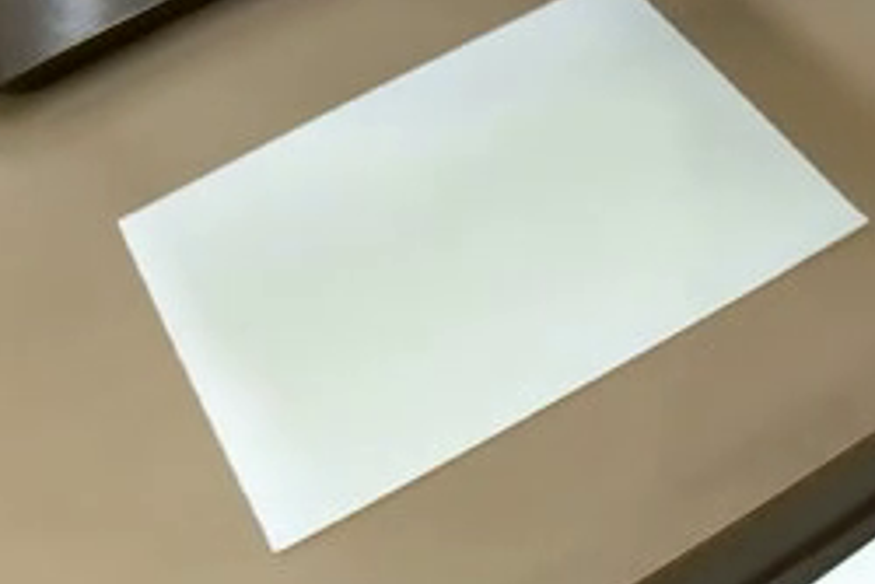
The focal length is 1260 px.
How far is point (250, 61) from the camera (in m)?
0.667
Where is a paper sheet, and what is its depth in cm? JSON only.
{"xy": [533, 208], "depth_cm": 58.1}
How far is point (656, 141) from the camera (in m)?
0.592
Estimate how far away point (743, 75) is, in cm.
61.1
